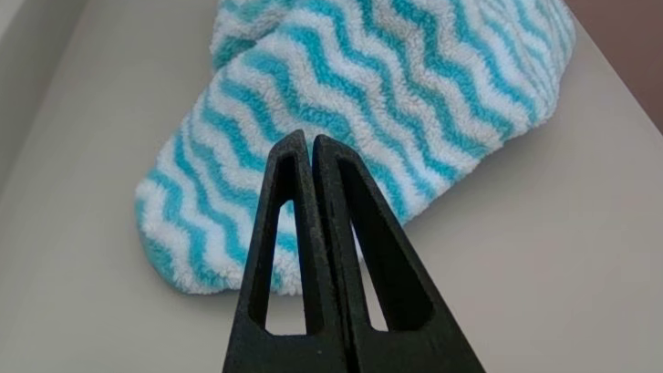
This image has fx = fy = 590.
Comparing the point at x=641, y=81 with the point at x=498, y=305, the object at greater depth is the point at x=641, y=81.
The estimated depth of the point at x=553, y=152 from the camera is 33 cm.
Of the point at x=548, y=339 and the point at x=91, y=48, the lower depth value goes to the point at x=548, y=339.
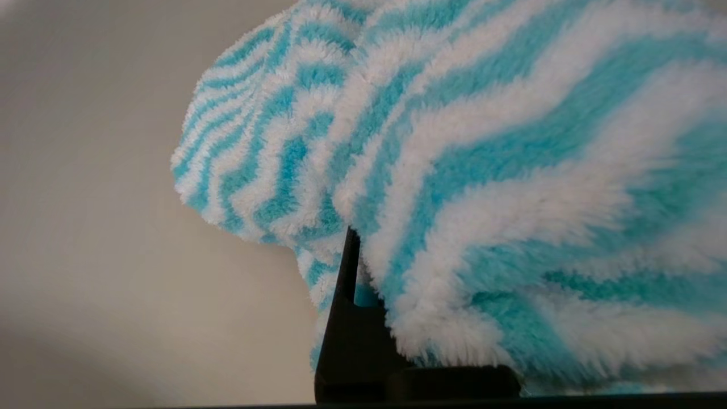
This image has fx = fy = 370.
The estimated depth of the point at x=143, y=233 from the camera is 20 cm.
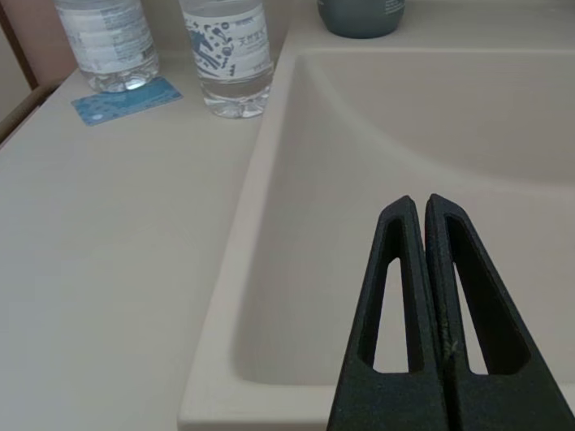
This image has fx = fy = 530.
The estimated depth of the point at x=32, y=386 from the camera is 29 cm.
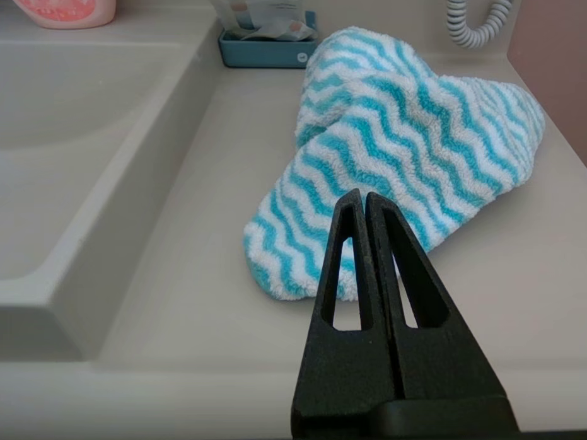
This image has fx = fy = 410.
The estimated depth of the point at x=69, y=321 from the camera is 23 cm.
